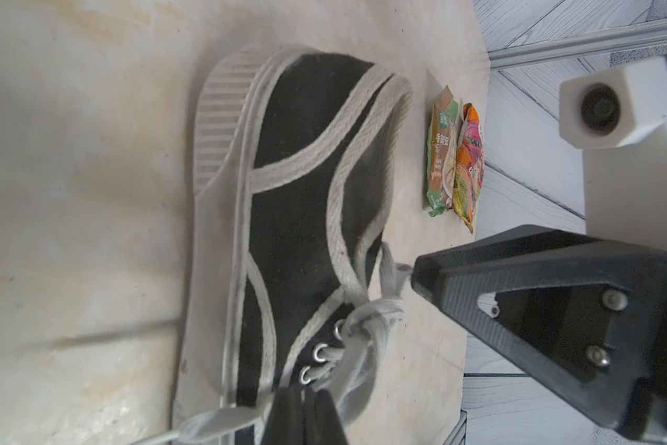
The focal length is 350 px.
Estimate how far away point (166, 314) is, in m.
0.152
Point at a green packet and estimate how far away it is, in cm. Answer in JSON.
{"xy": [445, 118], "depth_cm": 44.6}
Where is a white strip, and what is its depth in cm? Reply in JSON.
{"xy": [282, 172], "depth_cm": 11.9}
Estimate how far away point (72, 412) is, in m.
0.124
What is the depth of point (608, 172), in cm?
15.4
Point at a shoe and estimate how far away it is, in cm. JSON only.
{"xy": [299, 111], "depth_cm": 12.2}
